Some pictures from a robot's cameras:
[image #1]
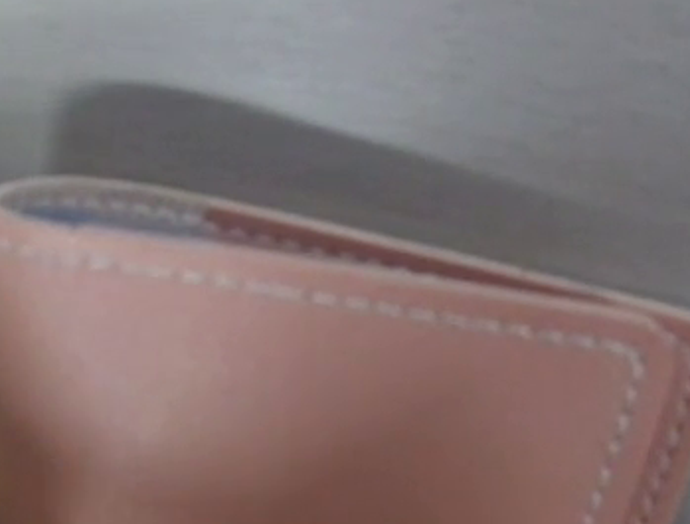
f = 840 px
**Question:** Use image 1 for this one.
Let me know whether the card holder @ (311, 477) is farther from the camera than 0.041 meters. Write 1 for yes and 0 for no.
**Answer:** 1

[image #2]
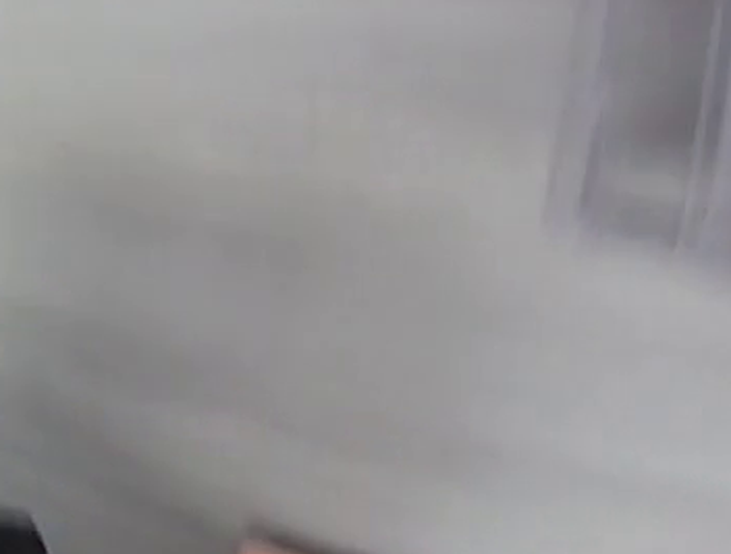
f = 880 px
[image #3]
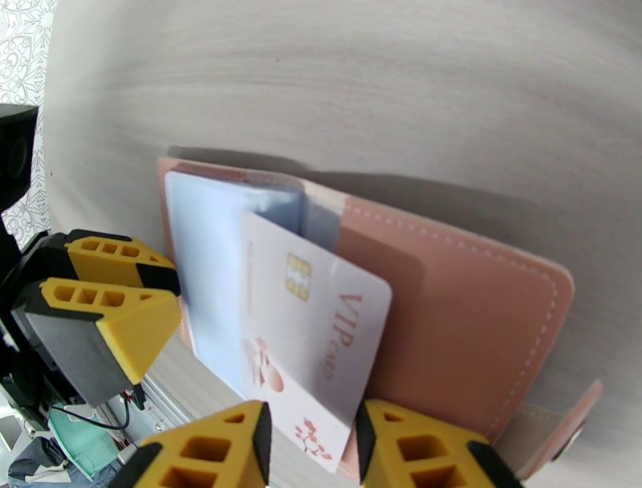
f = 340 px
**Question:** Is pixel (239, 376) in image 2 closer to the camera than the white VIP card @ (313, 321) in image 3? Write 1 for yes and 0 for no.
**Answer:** 0

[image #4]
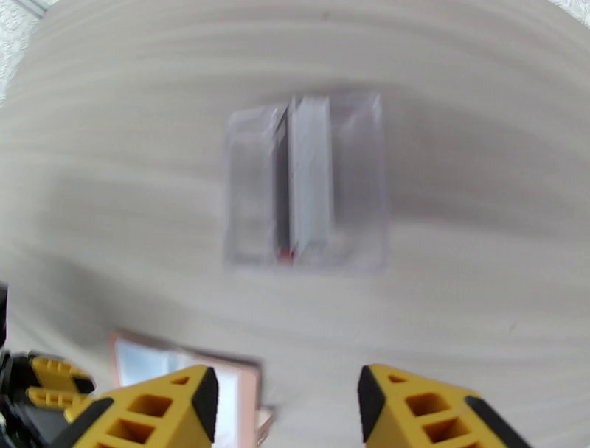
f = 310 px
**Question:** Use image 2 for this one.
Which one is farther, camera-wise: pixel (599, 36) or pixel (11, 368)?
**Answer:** Pixel (11, 368)

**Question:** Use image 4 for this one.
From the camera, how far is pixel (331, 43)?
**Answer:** ~0.238 meters

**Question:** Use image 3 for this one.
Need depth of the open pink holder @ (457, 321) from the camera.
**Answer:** ~0.071 meters

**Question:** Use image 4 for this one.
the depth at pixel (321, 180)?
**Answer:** ~0.163 meters

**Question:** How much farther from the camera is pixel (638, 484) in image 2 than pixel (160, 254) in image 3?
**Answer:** 0.039 meters

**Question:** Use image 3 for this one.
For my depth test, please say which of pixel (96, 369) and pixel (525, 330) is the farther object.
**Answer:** Pixel (96, 369)

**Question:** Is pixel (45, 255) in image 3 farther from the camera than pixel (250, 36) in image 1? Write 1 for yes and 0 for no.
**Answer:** 1

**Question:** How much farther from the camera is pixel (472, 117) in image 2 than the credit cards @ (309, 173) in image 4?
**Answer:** 0.040 meters

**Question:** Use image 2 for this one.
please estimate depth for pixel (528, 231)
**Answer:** ~0.200 meters

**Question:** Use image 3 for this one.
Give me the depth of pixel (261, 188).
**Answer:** ~0.096 meters

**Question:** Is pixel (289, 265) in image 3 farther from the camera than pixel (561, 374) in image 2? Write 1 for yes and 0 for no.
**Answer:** 0

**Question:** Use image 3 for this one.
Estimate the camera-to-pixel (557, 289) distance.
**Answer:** ~0.056 meters

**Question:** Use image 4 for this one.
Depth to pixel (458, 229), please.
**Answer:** ~0.214 meters

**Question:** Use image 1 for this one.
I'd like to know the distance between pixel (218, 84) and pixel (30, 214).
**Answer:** ~0.024 meters

